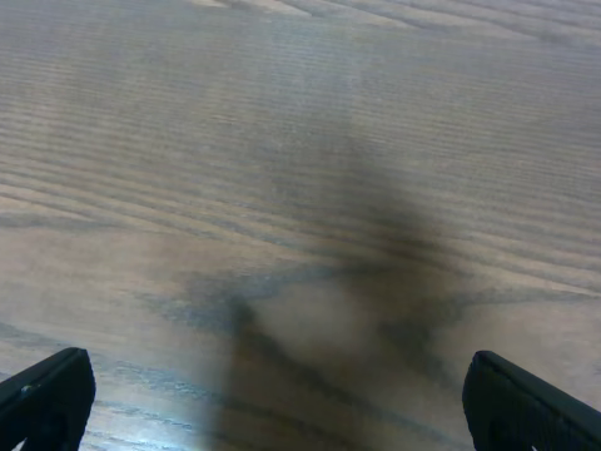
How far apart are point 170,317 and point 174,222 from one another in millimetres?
51

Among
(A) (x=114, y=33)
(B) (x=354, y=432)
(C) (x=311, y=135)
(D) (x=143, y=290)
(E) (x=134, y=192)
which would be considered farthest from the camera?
(A) (x=114, y=33)

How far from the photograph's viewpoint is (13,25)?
27.1 centimetres

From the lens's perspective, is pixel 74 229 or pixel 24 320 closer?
pixel 24 320

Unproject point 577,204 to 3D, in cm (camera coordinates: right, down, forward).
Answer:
(15.2, -1.1, 23.2)

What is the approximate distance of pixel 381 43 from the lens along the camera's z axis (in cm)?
27.8

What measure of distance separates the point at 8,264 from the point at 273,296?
139 mm

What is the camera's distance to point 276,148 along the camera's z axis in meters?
0.238

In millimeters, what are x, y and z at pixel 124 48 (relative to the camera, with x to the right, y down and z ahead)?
(-119, -120, 266)

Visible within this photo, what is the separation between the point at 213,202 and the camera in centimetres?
22.1

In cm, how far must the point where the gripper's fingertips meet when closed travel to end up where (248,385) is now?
9.8

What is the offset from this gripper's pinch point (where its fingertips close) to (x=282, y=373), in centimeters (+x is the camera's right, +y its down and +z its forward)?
(-0.2, 3.4, 9.2)

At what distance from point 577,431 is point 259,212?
17.4 centimetres

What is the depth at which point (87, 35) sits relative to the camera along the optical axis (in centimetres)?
27.0

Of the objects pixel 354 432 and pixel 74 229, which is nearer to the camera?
pixel 354 432

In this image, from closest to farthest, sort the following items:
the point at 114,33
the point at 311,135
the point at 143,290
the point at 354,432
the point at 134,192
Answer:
the point at 354,432 < the point at 143,290 < the point at 134,192 < the point at 311,135 < the point at 114,33

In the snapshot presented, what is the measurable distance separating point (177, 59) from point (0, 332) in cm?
19.0

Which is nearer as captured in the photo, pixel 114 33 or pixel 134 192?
pixel 134 192

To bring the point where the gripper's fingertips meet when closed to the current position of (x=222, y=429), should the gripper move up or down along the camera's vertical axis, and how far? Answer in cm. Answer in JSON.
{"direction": "down", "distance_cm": 5.5}

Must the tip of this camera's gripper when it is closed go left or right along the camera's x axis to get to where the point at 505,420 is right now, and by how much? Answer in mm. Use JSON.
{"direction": "right", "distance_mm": 47}

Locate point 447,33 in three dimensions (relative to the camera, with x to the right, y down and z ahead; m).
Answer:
(0.100, -0.132, 0.285)

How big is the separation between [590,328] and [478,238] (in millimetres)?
65

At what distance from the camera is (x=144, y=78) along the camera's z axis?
256 mm

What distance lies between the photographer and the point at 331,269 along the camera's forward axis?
0.209 metres

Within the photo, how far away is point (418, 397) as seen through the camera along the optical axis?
0.610ft

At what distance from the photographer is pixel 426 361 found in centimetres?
19.3

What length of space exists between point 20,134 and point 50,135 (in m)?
0.019
